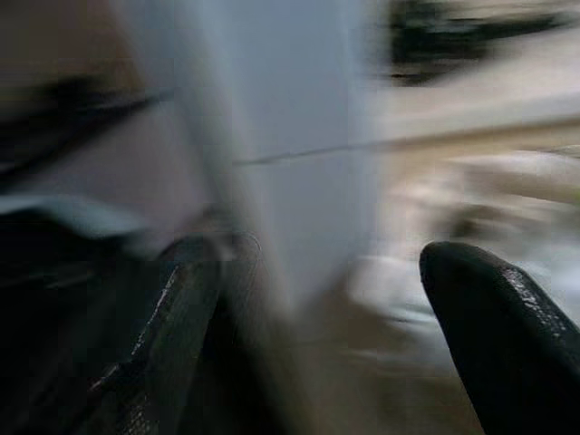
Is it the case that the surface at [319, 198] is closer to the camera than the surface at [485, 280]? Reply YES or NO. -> NO
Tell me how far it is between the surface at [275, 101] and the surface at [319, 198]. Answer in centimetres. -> I'd say 10.7 centimeters.
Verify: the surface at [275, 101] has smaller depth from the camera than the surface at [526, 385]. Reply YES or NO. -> NO
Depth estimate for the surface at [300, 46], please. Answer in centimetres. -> 29.4 centimeters or so.
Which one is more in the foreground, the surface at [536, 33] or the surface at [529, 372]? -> The surface at [529, 372] is closest.
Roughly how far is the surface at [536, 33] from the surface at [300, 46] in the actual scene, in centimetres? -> 87.5 centimeters
